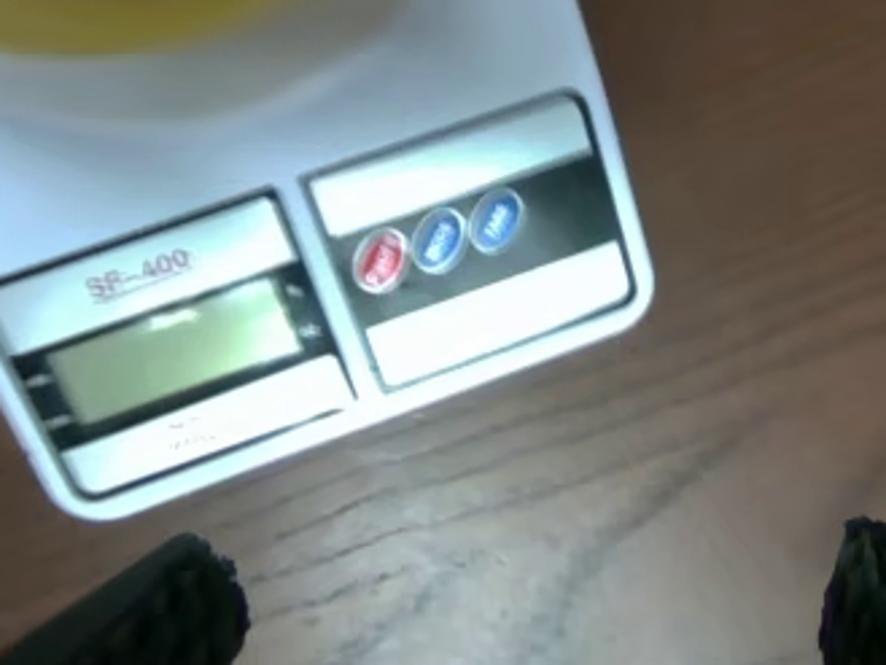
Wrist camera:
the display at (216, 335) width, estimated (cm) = 2
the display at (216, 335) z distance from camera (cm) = 20
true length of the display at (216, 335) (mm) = 51
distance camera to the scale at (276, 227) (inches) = 8
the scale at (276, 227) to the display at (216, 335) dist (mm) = 28
